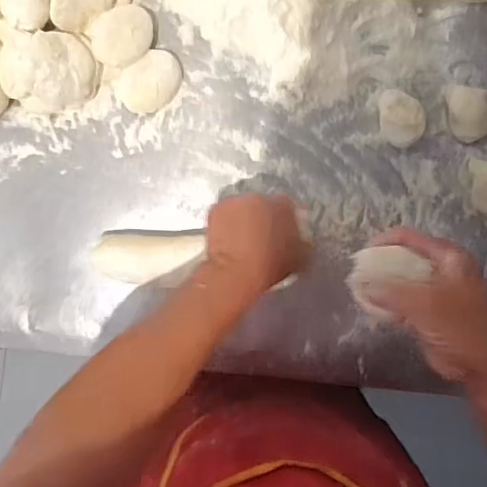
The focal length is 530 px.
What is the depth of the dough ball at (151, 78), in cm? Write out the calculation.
Edge pixels: (121, 105), (179, 62)
Actual size ≈ 7.2 cm
Apparent size = √((179 - 121)² + (105 - 62)²) = 72 px
Distance from the camera = focal length × actual size / apparent size = 530 × 7.2 / 72 = 53.0 cm
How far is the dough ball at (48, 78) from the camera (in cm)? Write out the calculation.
Edge pixels: (0, 71), (99, 71)
Actual size ≈ 9.8 cm
Apparent size = 99 - 0 = 99 px
Distance from the camera = focal length × actual size / apparent size = 530 × 9.8 / 99 = 52.5 cm
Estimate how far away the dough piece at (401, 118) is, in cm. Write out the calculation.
Edge pixels: (401, 89), (401, 149)
Actual size ≈ 5.9 cm
Apparent size = 149 - 89 = 60 px
Distance from the camera = focal length × actual size / apparent size = 530 × 5.9 / 60 = 52.1 cm
